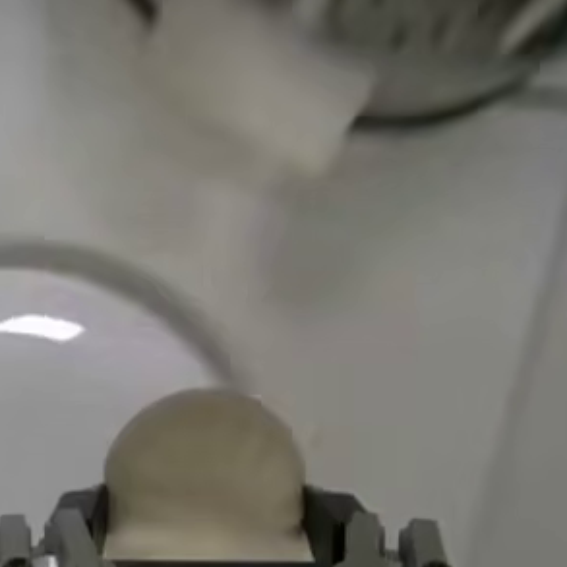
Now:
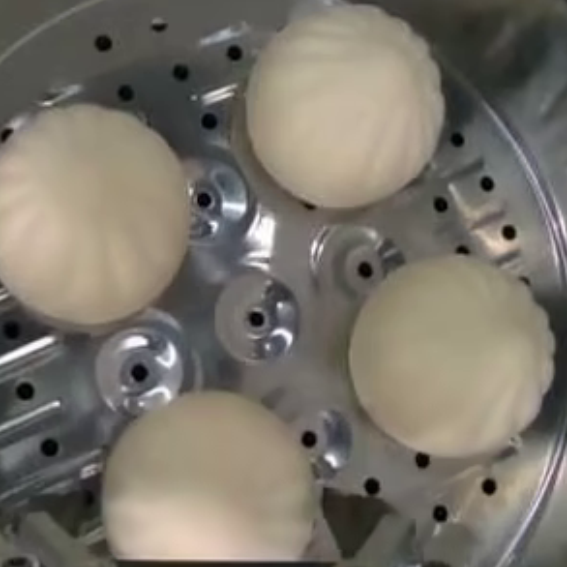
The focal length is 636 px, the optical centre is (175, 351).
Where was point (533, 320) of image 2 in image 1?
out of view
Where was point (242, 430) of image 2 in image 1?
out of view
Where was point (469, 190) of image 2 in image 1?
out of view
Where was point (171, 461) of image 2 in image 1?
out of view
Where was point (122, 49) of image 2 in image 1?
out of view
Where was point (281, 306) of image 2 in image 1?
out of view
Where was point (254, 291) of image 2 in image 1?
out of view
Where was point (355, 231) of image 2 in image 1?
out of view
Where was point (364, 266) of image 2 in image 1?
out of view
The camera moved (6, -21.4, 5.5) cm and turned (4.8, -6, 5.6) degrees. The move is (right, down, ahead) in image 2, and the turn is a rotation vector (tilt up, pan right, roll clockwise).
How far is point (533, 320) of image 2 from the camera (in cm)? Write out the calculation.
Match in image 1: out of view, so can't triangulate
Depth ≈ 21.4 cm
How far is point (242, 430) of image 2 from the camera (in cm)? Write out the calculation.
Match in image 1: out of view, so can't triangulate
Depth ≈ 23.6 cm
